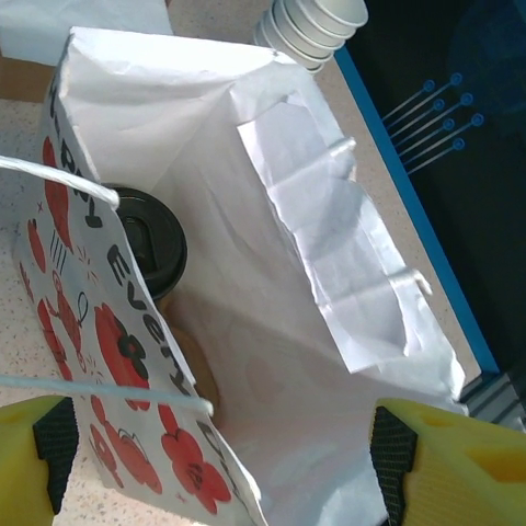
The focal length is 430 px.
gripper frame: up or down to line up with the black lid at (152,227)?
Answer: Down
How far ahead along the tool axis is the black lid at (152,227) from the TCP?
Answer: 0.212 meters
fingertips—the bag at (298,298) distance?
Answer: 0.172 meters
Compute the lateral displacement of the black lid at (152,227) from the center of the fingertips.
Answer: Left by 0.049 meters
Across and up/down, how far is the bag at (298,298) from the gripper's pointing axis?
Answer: Right by 0.046 meters, then down by 0.063 meters
